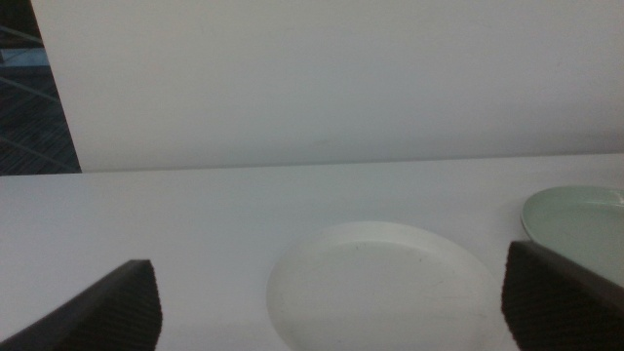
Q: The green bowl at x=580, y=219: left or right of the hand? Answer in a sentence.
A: I'm going with right.
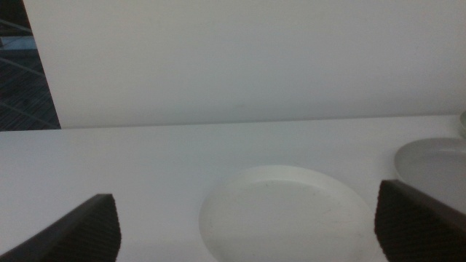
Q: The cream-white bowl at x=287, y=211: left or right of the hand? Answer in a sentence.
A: I'm going with right.
